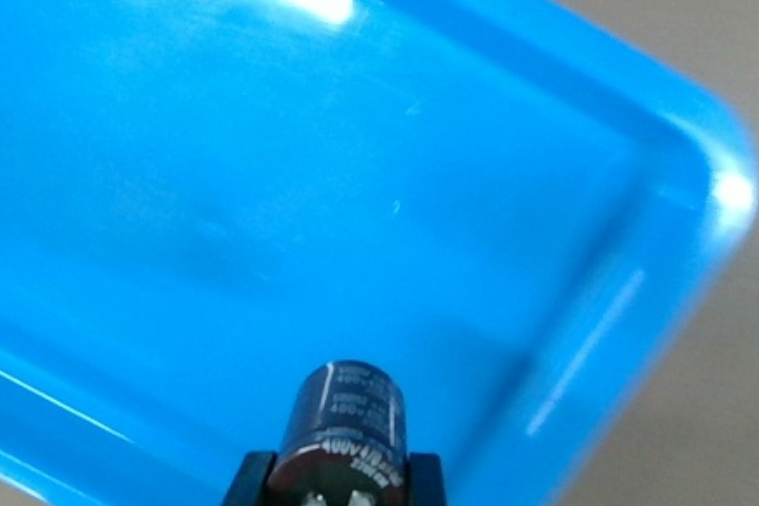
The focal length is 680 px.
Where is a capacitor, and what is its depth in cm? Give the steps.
Pixel: (337, 459)
Edges: (276, 463), (405, 463)
Size in the image = 405 - 276 = 129 px
Actual size ≈ 2.8 cm
Distance = focal length × actual size / size in the image = 680 × 2.8 / 129 = 14.8 cm
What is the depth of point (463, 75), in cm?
25.2
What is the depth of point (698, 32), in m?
0.242
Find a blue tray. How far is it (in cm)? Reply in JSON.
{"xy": [170, 185], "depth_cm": 27.2}
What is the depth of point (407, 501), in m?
0.142
